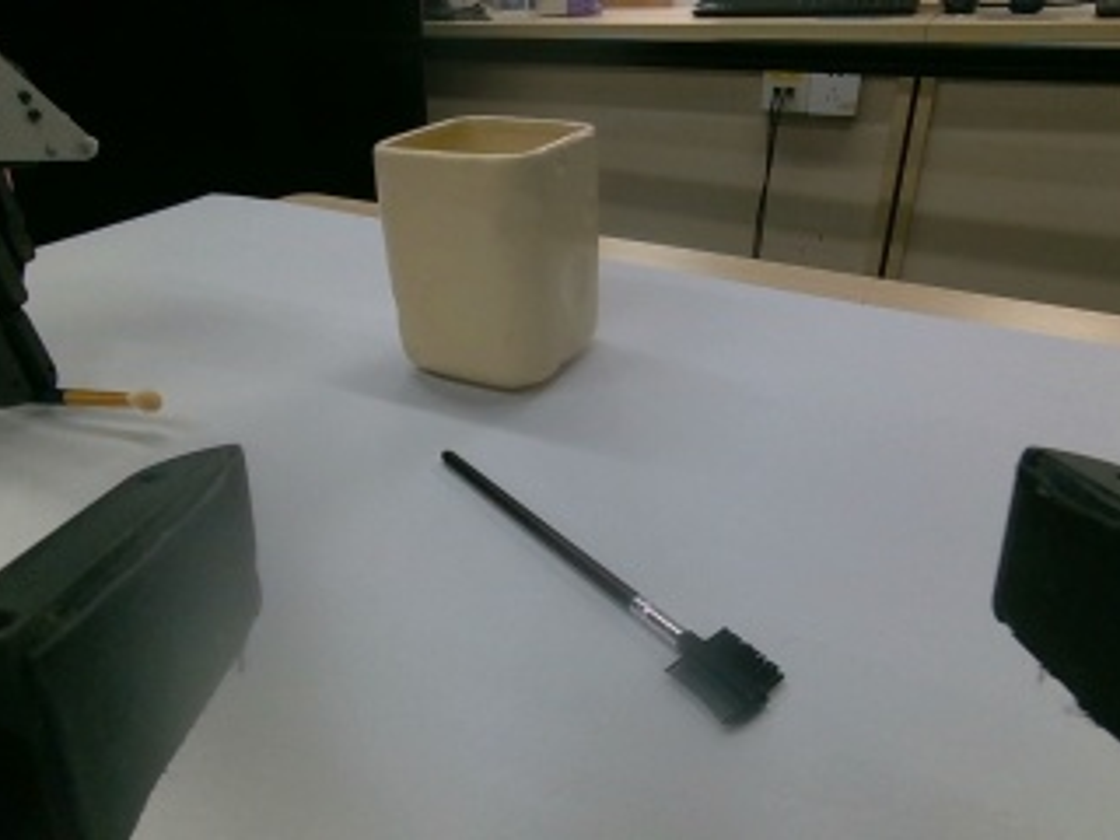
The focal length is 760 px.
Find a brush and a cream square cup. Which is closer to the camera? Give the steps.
Brush: pixel (729, 673), depth ~ 21.1 cm
Cream square cup: pixel (488, 180), depth ~ 30.3 cm
Compare the depths: 21.1 < 30.3
Closer to the camera: brush
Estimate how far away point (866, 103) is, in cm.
134.9
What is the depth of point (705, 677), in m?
0.212
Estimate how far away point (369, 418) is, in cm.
34.6
